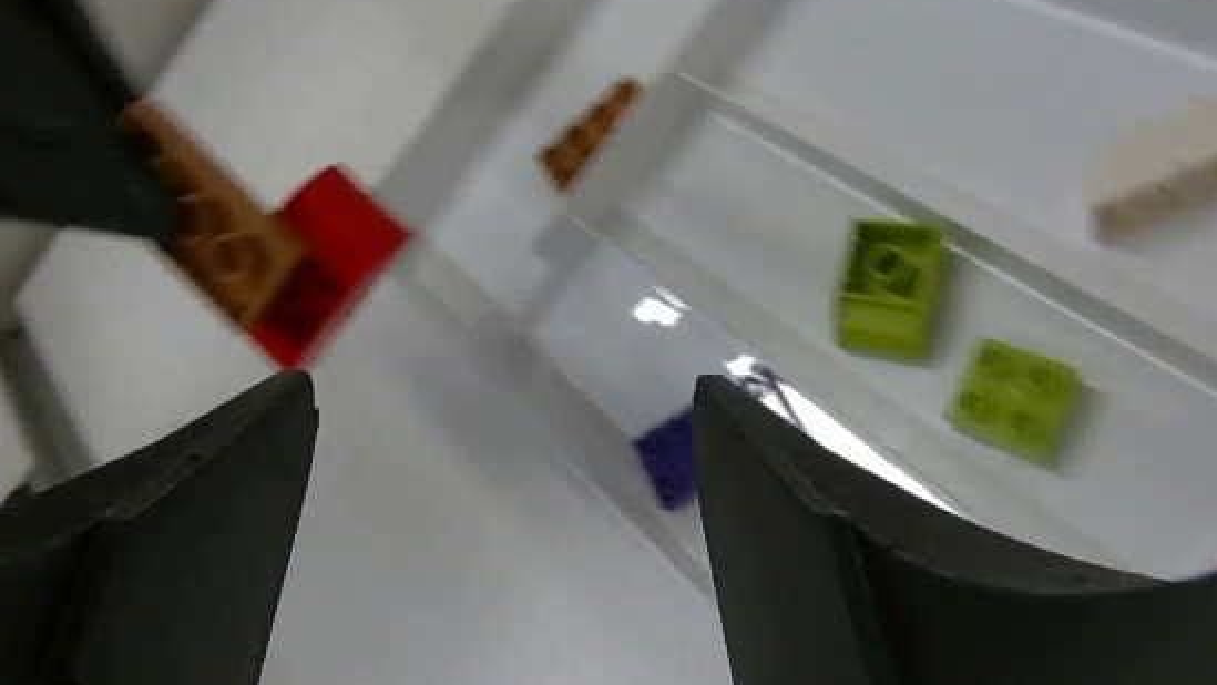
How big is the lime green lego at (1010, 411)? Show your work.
Real span ≈ 3.3 cm
Edge pixels: (998, 446), (1032, 353)
Apparent span = sqrt((1032 - 998)^2 + (446 - 353)^2) = 99 px
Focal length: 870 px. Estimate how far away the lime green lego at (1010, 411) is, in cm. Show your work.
Distance = focal length * real span / apparent span = 870 * 3.3 / 99 = 29.0 cm
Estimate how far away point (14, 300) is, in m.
0.739
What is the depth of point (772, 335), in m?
0.356
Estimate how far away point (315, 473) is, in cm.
47.4
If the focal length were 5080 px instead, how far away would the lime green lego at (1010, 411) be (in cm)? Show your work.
Distance = focal length * real span / apparent span = 5080 * 3.3 / 99 = 169.3 cm
